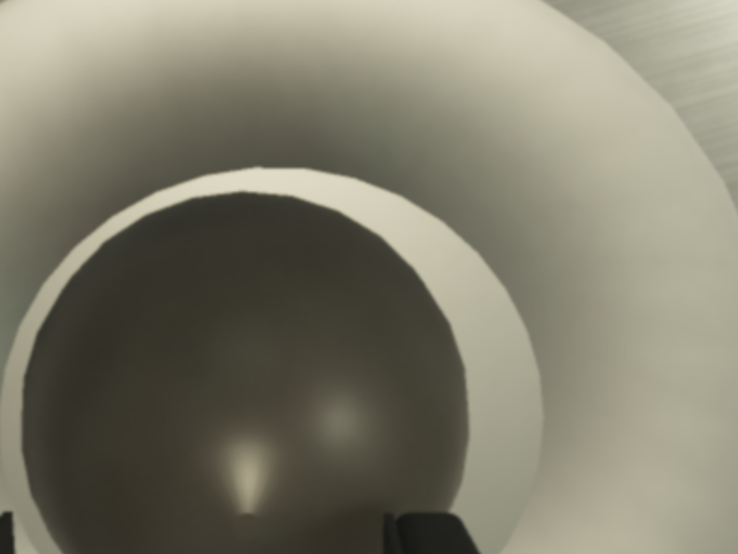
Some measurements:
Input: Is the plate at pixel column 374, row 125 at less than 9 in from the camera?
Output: Yes
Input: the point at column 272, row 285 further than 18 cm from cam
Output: No
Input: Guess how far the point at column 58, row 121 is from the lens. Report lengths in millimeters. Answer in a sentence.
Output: Along the camera's viewing axis, the point at column 58, row 121 is 150 mm out.
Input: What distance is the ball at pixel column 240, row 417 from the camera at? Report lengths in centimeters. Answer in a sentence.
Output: The range from the camera to the ball at pixel column 240, row 417 is 10.6 cm.
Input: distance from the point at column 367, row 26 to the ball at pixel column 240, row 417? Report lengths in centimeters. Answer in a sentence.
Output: As the crow flies, the point at column 367, row 26 to the ball at pixel column 240, row 417 is 7.5 cm.
